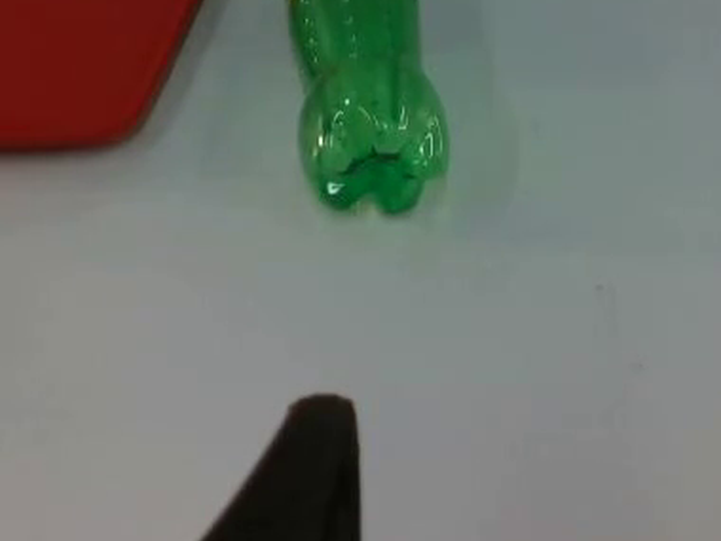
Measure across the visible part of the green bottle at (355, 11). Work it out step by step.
True size ≈ 5.5 cm
Opposite edges: (290, 18), (415, 5)
Size in the image = √((415 − 290)² + (18 − 5)²) = 126 px
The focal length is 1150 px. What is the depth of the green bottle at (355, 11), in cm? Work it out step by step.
Depth = focal length × true size ÷ size in the image = 1150 × 5.5 ÷ 126 = 50.2 cm
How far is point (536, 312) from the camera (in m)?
0.456
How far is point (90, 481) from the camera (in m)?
0.413
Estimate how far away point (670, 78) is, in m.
0.537
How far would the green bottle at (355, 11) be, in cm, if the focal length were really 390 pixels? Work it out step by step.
Depth = focal length × true size ÷ size in the image = 390 × 5.5 ÷ 126 = 17.0 cm
